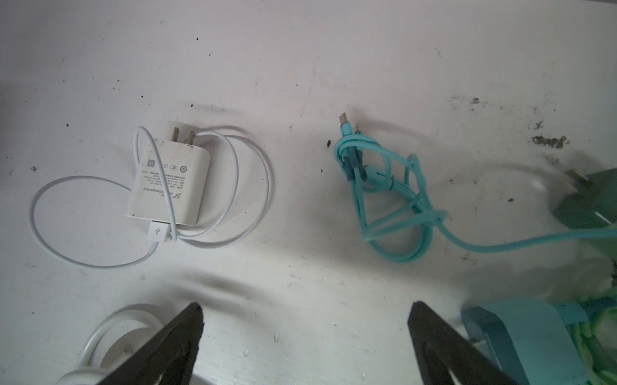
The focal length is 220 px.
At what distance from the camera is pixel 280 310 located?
0.164 m

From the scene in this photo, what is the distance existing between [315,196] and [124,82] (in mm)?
226

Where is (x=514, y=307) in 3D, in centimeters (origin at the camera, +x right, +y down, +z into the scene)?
(13.1, 7.1, 13.7)

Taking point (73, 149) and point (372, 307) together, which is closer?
point (372, 307)

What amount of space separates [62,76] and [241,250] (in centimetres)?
26.6

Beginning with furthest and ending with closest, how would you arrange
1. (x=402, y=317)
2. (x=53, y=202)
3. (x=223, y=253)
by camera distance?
(x=53, y=202) → (x=223, y=253) → (x=402, y=317)

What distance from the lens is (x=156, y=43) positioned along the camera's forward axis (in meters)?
0.230

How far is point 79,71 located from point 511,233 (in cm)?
42.9

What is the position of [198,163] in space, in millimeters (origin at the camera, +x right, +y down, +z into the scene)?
(-87, -19, 173)

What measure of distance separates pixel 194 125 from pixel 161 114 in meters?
0.037

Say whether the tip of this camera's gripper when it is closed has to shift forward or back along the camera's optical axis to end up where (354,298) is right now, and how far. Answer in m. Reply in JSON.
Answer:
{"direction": "forward", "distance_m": 0.068}

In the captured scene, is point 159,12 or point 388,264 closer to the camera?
point 388,264

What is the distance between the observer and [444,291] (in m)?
0.159

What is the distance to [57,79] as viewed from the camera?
0.751 ft

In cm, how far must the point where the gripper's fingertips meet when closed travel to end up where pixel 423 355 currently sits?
4.9

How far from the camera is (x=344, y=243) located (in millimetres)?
171

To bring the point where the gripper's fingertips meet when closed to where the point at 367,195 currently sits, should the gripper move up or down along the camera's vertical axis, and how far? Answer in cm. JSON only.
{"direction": "up", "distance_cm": 4.6}

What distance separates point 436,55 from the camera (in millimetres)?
200

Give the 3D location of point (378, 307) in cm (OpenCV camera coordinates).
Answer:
(5.2, 8.2, 16.0)

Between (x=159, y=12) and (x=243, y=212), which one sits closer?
(x=243, y=212)

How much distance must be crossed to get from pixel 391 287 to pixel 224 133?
0.186m

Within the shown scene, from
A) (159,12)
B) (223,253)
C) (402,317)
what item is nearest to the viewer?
(402,317)

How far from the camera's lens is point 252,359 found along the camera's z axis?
0.520ft

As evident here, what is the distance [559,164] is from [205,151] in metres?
0.284

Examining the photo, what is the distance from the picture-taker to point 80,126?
0.701 feet

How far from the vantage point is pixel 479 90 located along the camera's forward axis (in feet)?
0.622

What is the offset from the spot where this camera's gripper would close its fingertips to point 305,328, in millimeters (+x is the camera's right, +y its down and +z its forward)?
(-1, 46, 66)
